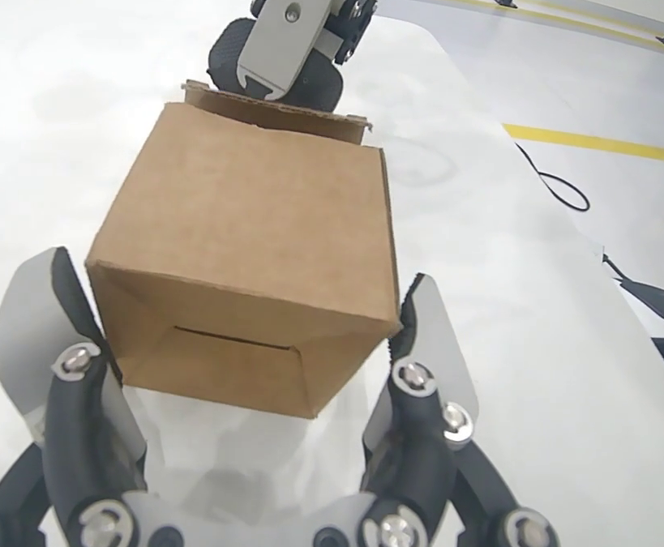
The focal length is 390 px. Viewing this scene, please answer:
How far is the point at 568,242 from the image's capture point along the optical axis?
0.975 feet

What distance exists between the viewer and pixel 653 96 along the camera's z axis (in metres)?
2.371

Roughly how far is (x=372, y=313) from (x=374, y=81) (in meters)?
0.340

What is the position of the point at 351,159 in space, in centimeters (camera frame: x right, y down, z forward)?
(0.6, -3.8, 13.1)

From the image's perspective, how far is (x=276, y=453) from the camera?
0.148 meters

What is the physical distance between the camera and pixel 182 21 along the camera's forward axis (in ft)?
1.160

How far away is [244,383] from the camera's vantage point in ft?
0.441

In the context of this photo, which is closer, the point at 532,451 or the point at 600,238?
the point at 532,451

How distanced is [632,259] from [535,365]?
1.425 meters

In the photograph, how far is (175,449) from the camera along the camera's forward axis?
13.6 centimetres

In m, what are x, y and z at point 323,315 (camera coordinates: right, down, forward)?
(-0.002, 0.010, 0.096)

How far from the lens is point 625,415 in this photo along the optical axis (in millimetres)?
215

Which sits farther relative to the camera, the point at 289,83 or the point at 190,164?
the point at 289,83

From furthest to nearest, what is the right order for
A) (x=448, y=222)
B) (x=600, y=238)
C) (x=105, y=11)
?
(x=600, y=238), (x=105, y=11), (x=448, y=222)

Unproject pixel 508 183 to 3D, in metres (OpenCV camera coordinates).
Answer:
(0.134, -0.069, 0.325)

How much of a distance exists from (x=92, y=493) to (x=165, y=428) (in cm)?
8.8

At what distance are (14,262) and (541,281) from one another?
0.970 ft

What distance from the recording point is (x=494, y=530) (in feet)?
0.253

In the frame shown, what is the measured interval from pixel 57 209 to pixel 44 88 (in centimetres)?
12.9

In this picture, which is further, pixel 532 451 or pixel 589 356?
pixel 589 356

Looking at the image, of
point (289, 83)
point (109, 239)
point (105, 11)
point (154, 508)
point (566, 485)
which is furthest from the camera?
point (105, 11)

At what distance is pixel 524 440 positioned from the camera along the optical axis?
18.8cm

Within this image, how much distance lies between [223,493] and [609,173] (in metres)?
1.955
